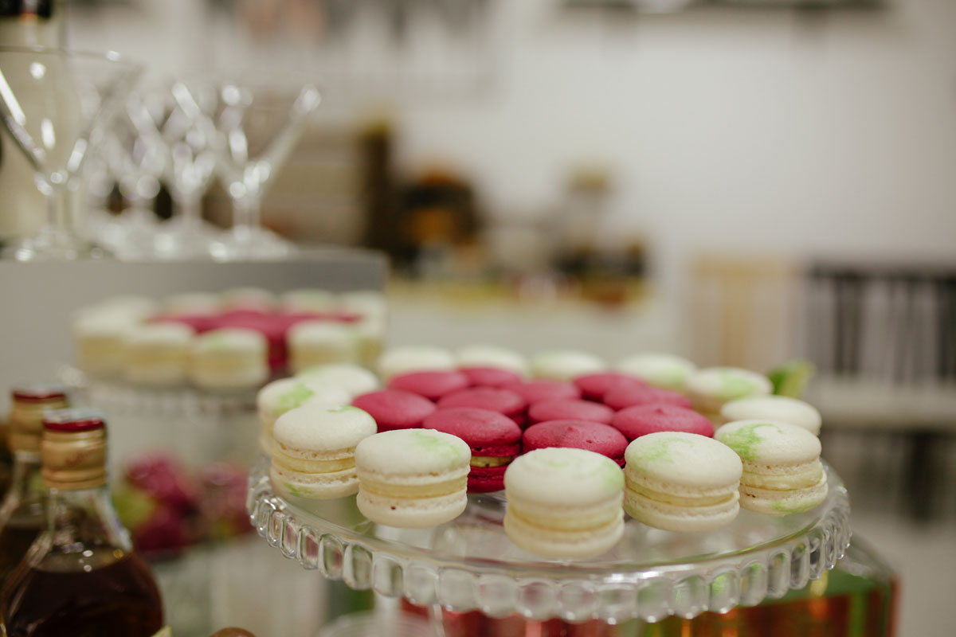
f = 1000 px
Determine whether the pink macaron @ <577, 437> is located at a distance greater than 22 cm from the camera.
Yes.
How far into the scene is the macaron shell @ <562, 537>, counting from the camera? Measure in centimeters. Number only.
38.8
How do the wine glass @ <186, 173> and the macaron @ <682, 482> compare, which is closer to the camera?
macaron
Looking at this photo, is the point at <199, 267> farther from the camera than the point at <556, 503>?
Yes.
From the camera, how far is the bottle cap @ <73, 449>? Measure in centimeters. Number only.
40.3
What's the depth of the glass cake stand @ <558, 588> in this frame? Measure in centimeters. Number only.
37.0
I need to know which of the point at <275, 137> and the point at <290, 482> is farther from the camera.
point at <275, 137>
